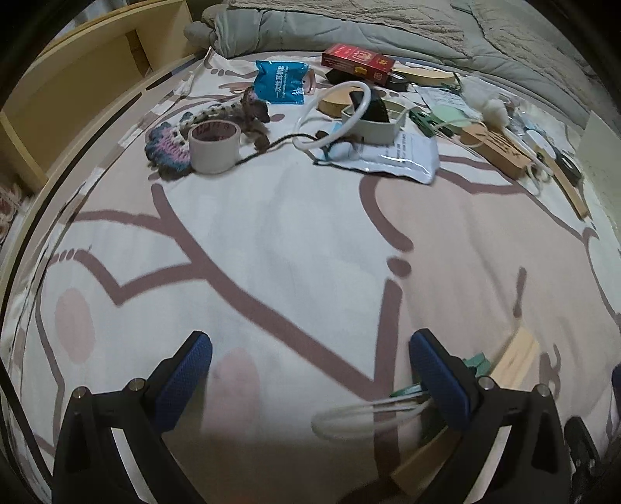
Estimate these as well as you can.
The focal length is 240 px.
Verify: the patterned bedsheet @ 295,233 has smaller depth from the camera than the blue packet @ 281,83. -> yes
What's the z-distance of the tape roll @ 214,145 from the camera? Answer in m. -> 0.153
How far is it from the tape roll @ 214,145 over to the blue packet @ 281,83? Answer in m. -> 0.149
